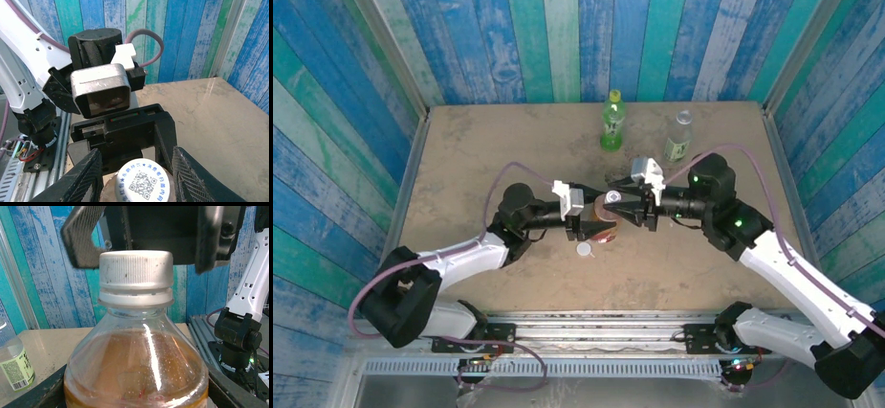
(1) I need to know which is nearer the camera, the spot at pixel (37,254) or the spot at pixel (208,384). Use a full sentence.
Solution: Of the spot at pixel (37,254) and the spot at pixel (208,384), the lower depth value goes to the spot at pixel (208,384).
(2) depth of the white cap at (135,269)
Answer in inches. Use a full sentence.
Solution: As far as I can tell, the white cap at (135,269) is 2.2 in from the camera.
(3) What distance is the amber bottle at (134,362) from the camera at? Answer in inches. Tell me briefly.
Solution: The amber bottle at (134,362) sits 2.4 in from the camera.
(4) Please identify which of the spot at pixel (42,351) and the spot at pixel (145,325) is nearest the camera. Use a full sentence.
Solution: Of the spot at pixel (42,351) and the spot at pixel (145,325), the lower depth value goes to the spot at pixel (145,325).
(5) Check: the spot at pixel (250,333) nearer than 29 in to camera? Answer yes or no.
Solution: Yes.
(6) Camera distance of the spot at pixel (262,274)? Answer in inches. Use a full sentence.
Solution: The distance between the lens and the spot at pixel (262,274) is 13.1 in.
(7) In this photo, does the spot at pixel (235,272) lie less than 10 in from the point the shot was taken from? Answer yes or no.
Solution: No.
